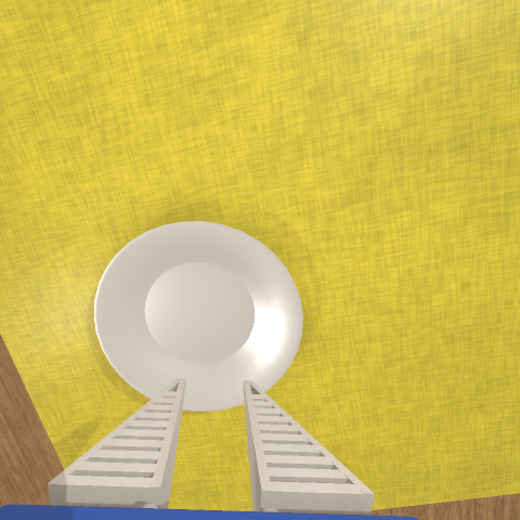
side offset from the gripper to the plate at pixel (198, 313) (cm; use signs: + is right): -1.7
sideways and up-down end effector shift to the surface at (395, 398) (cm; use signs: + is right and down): [17.4, 10.2]
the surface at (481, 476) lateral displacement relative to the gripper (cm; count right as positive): 27.6
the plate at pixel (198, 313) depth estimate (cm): 28.0
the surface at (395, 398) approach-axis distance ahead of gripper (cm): 12.0
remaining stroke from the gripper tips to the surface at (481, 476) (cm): 11.9
